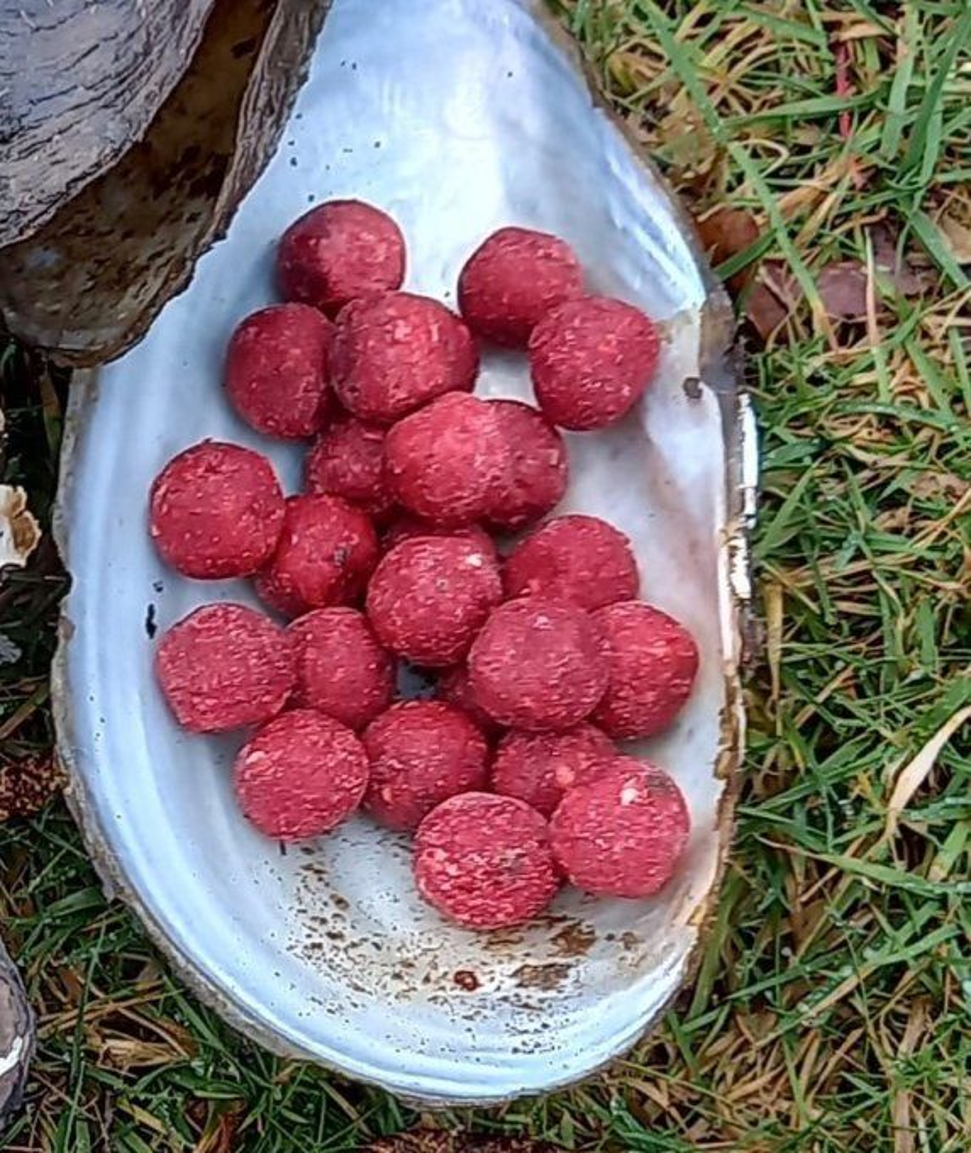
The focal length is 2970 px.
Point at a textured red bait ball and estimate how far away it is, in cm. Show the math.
Location: (399, 355)
Endpoints: (331, 370), (473, 341)
Size in pixels = sqrt((473 - 331)**2 + (370 - 341)**2) = 145 px
Real size ~ 1.6 cm
Distance = focal length * real size / size in pixels = 2970 * 1.6 / 145 = 32.8 cm
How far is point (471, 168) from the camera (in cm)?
34.2
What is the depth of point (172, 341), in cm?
33.4
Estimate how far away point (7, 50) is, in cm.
27.9
